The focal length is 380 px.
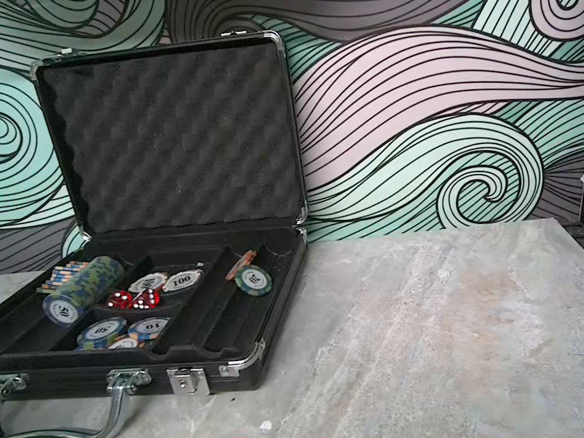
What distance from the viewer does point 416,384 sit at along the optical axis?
0.26 meters

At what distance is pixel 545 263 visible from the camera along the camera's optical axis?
0.32 metres

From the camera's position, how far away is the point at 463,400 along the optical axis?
0.786 ft

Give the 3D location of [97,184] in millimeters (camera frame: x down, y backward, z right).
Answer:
(-38, -492, -222)

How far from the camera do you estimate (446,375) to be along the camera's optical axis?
257 mm

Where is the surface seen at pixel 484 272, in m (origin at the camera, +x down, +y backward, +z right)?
(0.047, -0.328, 0.180)

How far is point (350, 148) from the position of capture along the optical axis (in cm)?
46.5

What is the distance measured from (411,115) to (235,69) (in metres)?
0.21

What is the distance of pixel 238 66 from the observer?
0.41 m

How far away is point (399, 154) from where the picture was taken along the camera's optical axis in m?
0.46

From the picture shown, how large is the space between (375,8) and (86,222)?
41.7 centimetres

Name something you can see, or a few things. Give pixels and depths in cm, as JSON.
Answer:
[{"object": "black case", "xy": [77, 387], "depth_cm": 31.5}]

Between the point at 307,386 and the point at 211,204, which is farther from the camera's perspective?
the point at 211,204

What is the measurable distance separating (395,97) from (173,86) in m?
0.25

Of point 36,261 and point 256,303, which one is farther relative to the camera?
point 36,261

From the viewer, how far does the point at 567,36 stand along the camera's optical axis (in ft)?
1.22

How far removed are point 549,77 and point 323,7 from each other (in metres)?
0.27

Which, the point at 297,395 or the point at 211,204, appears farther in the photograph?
the point at 211,204
